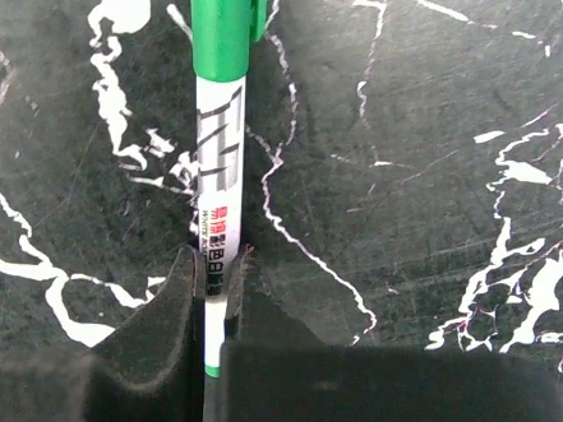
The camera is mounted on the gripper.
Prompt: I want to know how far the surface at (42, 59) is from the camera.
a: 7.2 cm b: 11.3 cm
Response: b

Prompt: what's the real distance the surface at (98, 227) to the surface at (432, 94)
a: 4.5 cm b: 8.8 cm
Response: b

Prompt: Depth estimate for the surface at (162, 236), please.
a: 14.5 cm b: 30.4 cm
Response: a

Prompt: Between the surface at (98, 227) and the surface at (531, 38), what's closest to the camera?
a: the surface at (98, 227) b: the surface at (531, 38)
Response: b

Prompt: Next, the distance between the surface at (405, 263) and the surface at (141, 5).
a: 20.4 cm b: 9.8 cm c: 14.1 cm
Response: b

